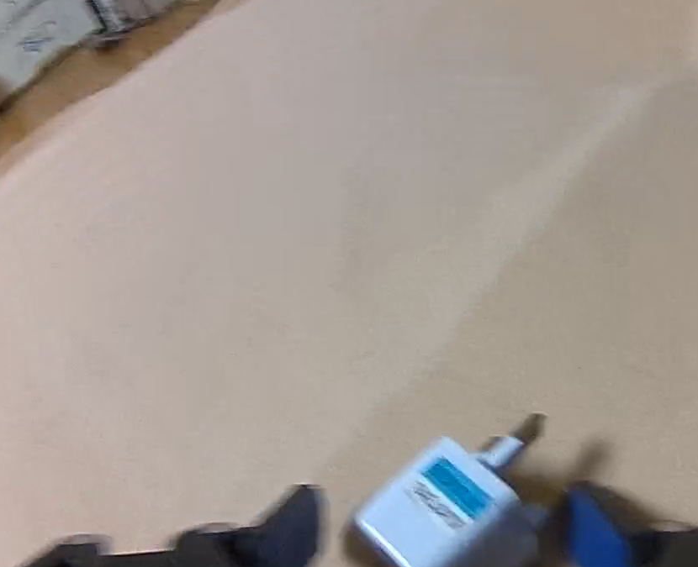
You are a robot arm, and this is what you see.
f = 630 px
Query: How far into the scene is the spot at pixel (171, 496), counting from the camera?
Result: Approximately 8.0 inches.
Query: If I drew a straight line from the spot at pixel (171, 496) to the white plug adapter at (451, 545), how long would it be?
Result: Approximately 4.6 inches.
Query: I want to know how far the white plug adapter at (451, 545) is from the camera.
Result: Around 4.8 inches.
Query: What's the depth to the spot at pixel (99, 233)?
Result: It's about 14.4 inches away.
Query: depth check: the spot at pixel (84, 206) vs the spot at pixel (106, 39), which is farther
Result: the spot at pixel (106, 39)
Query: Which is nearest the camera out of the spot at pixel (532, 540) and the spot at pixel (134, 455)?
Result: The nearer one is the spot at pixel (532, 540).
